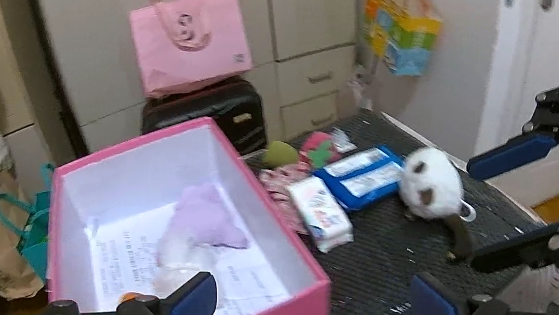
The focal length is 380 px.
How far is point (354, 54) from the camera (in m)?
1.43
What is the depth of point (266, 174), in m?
0.49
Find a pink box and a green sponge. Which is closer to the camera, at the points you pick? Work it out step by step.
Pink box: pixel (114, 198), depth ~ 44.0 cm
Green sponge: pixel (280, 154), depth ~ 52.4 cm
Depths: 44.0 < 52.4
Closer to the camera: pink box
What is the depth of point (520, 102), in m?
0.96
